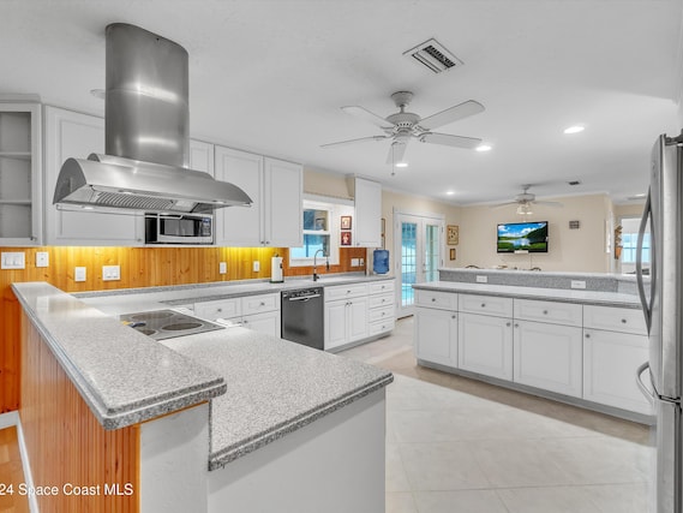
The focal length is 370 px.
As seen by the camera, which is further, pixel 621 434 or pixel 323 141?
pixel 323 141

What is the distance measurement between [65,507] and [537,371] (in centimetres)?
323

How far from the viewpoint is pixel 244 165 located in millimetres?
3924

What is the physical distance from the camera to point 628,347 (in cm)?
264

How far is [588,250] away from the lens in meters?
6.89

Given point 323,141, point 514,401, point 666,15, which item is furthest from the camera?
point 323,141

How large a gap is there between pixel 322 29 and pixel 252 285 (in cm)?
287

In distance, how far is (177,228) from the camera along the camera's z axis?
3282mm

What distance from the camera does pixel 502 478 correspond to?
209cm

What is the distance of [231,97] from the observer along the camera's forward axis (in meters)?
2.67

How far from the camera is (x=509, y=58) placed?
2.07 metres

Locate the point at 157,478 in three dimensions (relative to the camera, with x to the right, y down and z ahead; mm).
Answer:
(-330, 400, 670)

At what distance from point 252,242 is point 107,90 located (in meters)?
2.21

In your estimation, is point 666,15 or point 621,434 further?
point 621,434

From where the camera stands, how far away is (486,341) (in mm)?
3429

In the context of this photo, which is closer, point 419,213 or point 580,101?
point 580,101

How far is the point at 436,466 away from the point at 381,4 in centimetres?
253

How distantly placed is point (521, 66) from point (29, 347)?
10.5 feet

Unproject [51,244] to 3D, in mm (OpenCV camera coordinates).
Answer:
(-2132, -89, 2766)

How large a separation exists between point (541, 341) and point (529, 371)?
30cm

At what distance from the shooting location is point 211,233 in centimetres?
361

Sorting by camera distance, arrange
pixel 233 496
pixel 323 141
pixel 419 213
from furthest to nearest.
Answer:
1. pixel 419 213
2. pixel 323 141
3. pixel 233 496

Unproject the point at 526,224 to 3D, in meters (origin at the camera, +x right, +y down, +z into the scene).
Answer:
(3.97, -0.70, 7.69)
